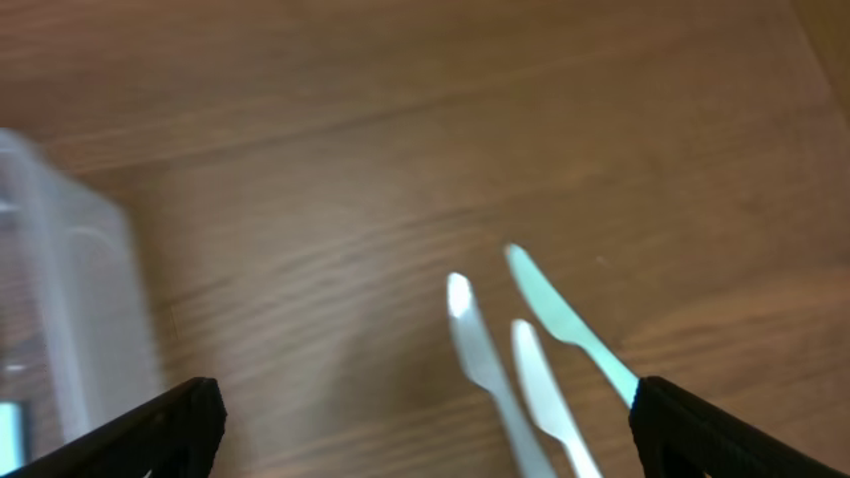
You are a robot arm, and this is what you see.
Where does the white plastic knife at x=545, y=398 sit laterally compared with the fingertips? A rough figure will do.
8 centimeters right, roughly.
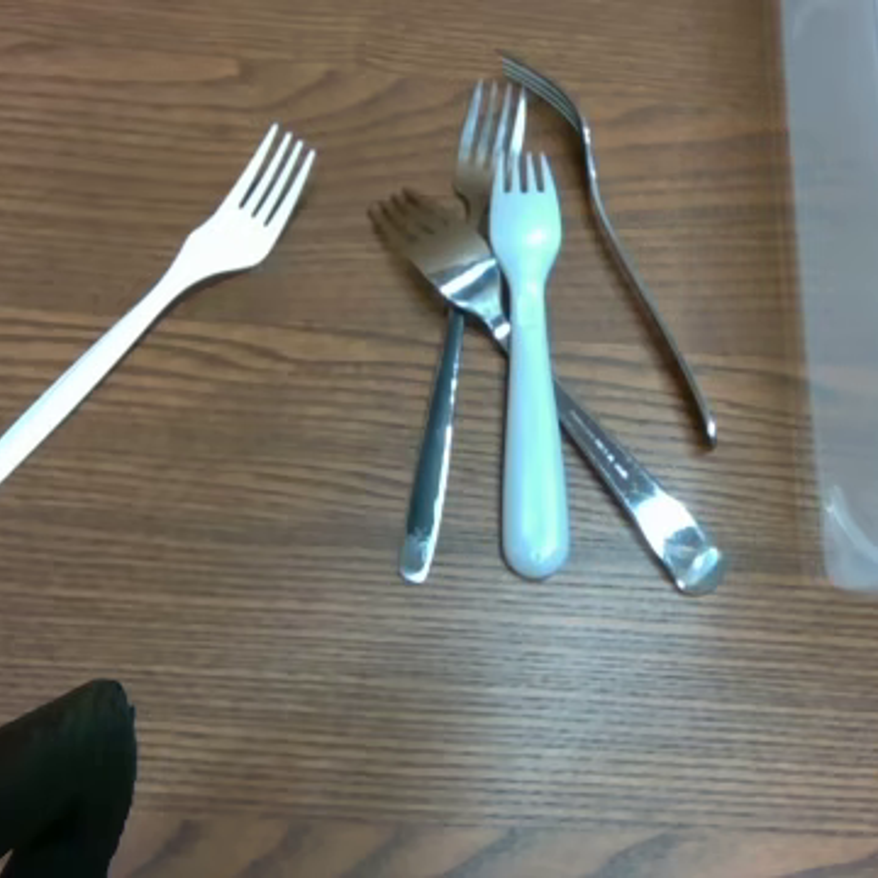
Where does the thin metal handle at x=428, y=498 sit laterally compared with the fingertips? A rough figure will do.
3 centimeters left, roughly.
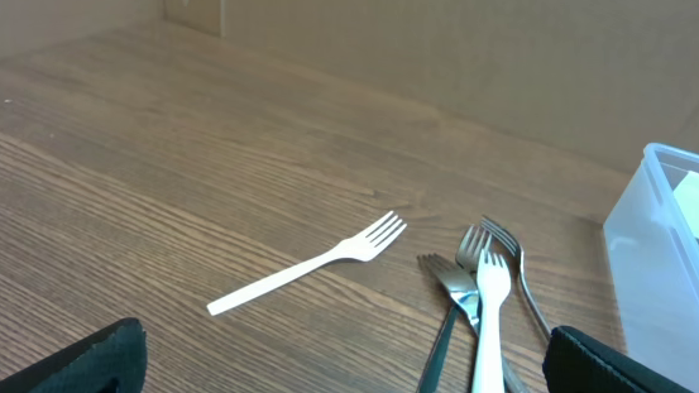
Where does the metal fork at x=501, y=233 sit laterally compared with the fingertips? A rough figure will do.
15 centimeters right, roughly.
